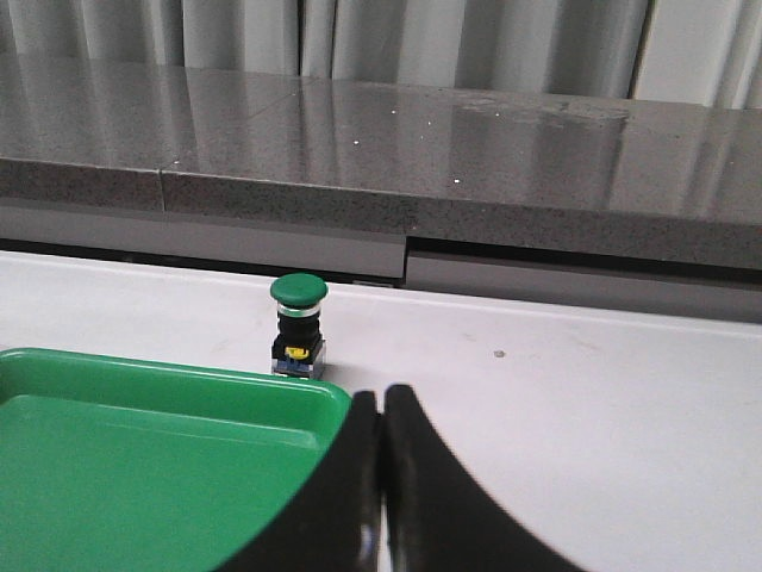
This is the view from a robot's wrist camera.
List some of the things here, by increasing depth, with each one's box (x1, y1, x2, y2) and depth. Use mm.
- green tray: [0, 349, 350, 571]; 341 mm
- black bottle green cap: [270, 273, 327, 307]; 386 mm

